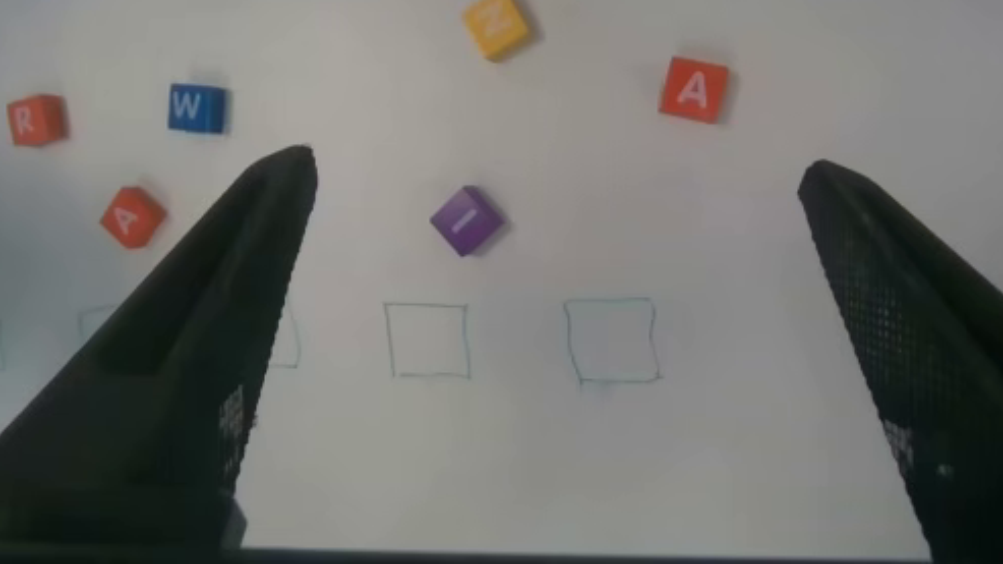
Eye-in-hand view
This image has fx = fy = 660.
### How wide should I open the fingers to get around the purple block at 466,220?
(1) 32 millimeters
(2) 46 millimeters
1

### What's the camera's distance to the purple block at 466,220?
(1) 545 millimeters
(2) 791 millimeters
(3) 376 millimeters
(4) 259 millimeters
3

